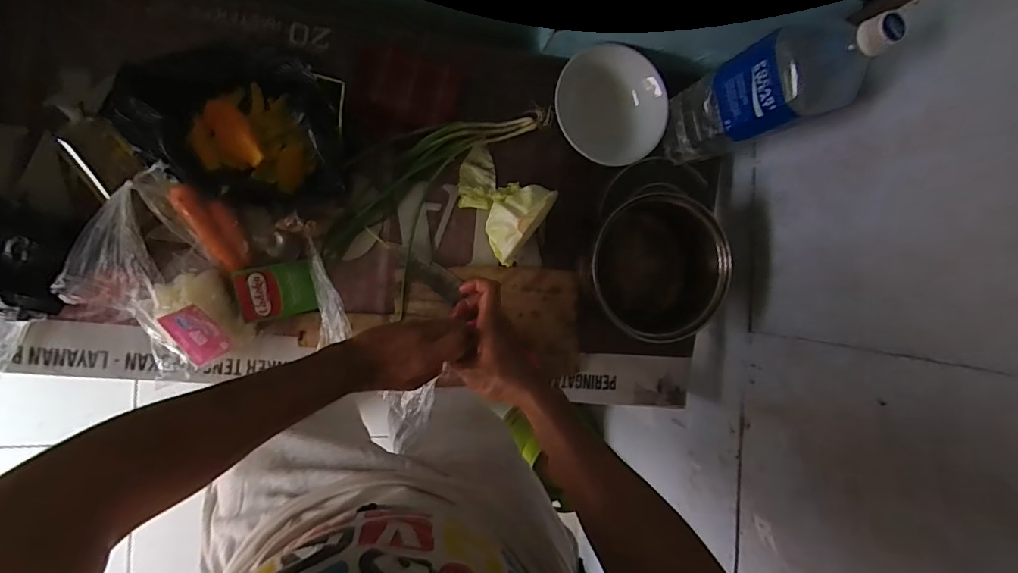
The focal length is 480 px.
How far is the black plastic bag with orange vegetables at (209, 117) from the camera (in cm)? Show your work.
Opposite edges: (100, 114), (342, 136)
Physical size: about 28.3 cm
Size in the image = sqrt((342 - 100)^2 + (136 - 114)^2) = 243 px
Distance from the camera = focal length * physical size / size in the image = 480 * 28.3 / 243 = 55.9 cm
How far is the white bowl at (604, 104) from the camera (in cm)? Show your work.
Opposite edges: (610, 43), (610, 167)
Physical size: about 17.0 cm
Size in the image = 167 - 43 = 124 px
Distance from the camera = focal length * physical size / size in the image = 480 * 17.0 / 124 = 65.8 cm
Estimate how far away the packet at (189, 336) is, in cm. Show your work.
Opposite edges: (177, 310), (217, 360)
Physical size: about 7.5 cm
Size in the image = sqrt((217 - 177)^2 + (360 - 310)^2) = 64 px
Distance from the camera = focal length * physical size / size in the image = 480 * 7.5 / 64 = 56.2 cm
